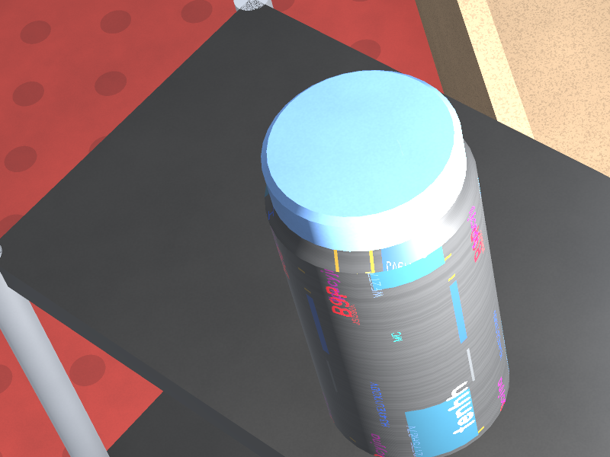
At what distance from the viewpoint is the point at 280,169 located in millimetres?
499

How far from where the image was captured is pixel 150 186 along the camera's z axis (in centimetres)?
67.6

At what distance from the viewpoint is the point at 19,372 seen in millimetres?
1042

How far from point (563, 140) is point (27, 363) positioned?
0.46 m

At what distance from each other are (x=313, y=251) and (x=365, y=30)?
671mm

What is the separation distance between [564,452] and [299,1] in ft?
2.14

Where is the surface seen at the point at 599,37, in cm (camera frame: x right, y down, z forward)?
(18.2, -11.8, 111.5)

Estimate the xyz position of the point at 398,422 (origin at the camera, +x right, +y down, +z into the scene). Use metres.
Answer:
(0.029, 0.060, 0.559)

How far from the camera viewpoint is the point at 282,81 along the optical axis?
697 mm

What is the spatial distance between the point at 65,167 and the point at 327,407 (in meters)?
0.57

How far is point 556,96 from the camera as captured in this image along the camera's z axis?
1.09 m

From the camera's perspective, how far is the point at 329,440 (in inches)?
23.45

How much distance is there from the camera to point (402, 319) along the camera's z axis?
0.52 metres

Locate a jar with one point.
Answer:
[388, 261]

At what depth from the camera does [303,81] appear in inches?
27.36

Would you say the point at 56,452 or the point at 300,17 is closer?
the point at 56,452

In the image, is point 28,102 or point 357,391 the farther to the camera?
point 28,102

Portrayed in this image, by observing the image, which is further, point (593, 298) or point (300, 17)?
point (300, 17)
